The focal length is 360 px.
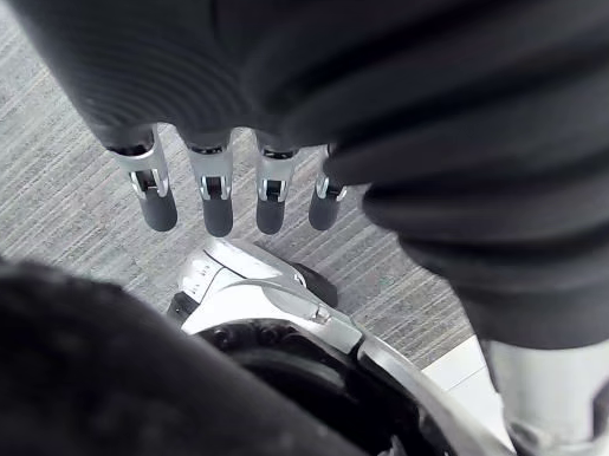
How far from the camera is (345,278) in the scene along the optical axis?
1.891 ft

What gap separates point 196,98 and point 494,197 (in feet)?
0.205

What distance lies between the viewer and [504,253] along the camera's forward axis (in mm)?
65

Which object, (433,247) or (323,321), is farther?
(323,321)

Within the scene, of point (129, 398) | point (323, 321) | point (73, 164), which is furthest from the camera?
point (73, 164)

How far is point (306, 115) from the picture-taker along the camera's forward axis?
7.0cm

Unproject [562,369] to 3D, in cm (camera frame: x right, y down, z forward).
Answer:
(5.9, 3.2, 8.0)

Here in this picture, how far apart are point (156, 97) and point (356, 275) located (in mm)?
520

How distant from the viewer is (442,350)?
24.09 inches

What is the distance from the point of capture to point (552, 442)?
93 mm

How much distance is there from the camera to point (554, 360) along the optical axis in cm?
7.9

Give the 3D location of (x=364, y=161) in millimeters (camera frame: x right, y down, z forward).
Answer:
(11, -12, 69)

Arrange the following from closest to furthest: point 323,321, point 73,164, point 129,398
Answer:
point 129,398, point 323,321, point 73,164

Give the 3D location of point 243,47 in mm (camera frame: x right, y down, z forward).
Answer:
(-10, -30, 63)

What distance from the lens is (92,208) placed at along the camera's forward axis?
0.553 metres

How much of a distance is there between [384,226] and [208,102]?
47 mm

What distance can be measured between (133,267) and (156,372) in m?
0.589

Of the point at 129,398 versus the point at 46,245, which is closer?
the point at 129,398

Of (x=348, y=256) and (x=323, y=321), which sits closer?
(x=323, y=321)

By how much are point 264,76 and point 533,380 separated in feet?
0.297

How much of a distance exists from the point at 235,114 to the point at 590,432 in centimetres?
12.0

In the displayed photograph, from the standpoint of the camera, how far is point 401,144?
0.062 m

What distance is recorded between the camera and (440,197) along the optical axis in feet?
0.212
